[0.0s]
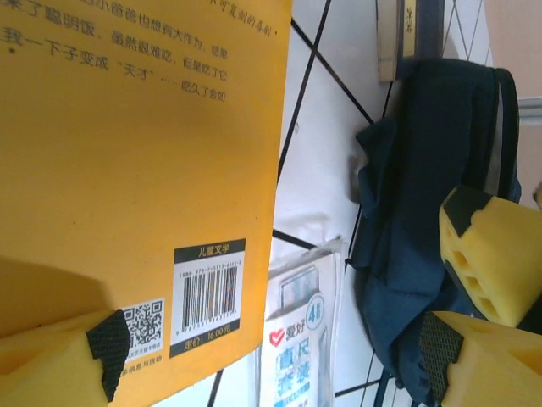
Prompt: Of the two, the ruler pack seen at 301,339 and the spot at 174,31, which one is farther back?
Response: the ruler pack seen at 301,339

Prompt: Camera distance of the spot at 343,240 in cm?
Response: 23.2cm

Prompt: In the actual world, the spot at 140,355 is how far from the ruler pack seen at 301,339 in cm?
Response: 11.7cm

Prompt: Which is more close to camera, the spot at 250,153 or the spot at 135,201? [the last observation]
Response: the spot at 135,201

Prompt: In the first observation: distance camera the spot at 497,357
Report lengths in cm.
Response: 6.6cm

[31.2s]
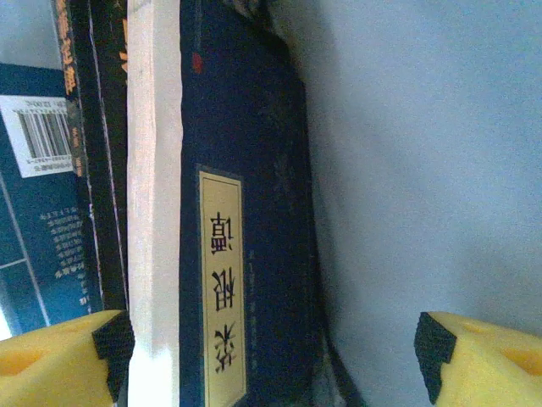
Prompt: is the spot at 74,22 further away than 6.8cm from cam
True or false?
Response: true

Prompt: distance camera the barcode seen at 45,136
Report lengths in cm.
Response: 13.3cm

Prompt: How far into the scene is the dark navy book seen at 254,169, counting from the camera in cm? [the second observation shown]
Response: 14.8cm

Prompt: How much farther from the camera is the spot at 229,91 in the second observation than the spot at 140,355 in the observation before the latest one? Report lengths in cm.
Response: 2.9cm

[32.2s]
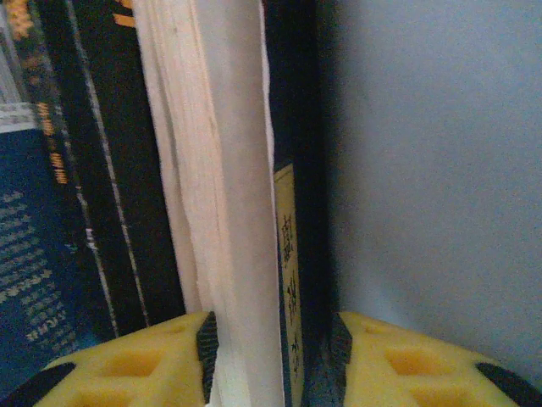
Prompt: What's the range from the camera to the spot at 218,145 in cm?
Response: 7.4cm

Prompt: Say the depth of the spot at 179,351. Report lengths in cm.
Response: 6.8cm

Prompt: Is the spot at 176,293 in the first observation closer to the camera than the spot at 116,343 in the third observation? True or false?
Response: false

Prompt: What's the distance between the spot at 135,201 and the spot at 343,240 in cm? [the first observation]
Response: 16.3cm

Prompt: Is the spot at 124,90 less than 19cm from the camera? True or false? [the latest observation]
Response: true

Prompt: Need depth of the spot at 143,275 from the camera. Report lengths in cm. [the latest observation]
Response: 9.4cm

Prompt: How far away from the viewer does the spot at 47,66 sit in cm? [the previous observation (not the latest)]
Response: 13.5cm

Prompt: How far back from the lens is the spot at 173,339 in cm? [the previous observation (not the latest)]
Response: 10.0cm

